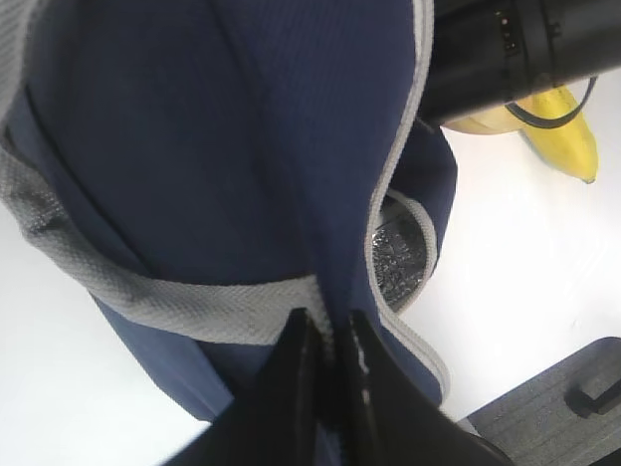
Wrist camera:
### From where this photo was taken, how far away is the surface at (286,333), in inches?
4.1 inches

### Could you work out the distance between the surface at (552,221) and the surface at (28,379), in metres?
0.378 metres

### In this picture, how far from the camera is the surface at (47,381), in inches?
11.2 inches

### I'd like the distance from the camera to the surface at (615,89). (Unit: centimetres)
39.9 centimetres

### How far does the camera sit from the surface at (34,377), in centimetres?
28.3 centimetres

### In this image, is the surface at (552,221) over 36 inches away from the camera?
no

